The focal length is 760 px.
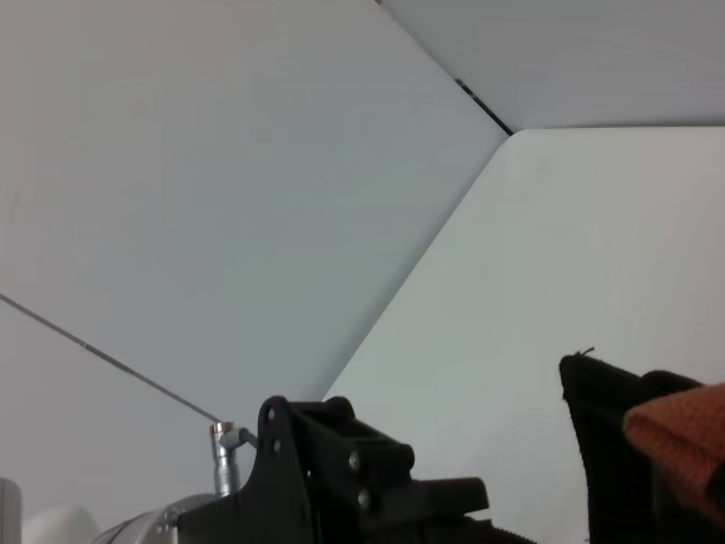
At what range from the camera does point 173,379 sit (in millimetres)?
672

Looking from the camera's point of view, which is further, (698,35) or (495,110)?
(495,110)

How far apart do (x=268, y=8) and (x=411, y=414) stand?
1.170 feet

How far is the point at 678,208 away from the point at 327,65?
0.316m

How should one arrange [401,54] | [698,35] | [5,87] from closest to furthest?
[698,35], [5,87], [401,54]

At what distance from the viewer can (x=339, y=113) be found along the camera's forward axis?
68.4cm

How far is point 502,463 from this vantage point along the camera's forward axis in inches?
20.45

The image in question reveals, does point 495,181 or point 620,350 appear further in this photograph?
point 495,181

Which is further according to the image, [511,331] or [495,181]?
[495,181]

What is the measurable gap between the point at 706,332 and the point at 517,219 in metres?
0.247

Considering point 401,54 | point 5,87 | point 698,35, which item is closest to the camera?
point 698,35

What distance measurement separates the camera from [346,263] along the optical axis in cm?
72.4

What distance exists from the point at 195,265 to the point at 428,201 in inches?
9.31

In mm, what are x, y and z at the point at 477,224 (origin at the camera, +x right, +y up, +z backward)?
(109, 45, -720)

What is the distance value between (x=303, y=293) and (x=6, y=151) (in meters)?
0.274

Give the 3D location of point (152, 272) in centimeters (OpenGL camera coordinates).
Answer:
(-17.8, -0.1, -64.4)

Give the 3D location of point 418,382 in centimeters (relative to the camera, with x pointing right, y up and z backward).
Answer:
(4.8, -9.5, -64.4)

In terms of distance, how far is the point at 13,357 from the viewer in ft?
2.004

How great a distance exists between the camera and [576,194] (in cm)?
62.9

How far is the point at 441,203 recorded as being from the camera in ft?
2.472

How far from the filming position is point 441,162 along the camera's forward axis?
0.742 m

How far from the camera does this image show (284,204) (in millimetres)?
682

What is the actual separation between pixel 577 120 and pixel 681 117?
0.110 meters
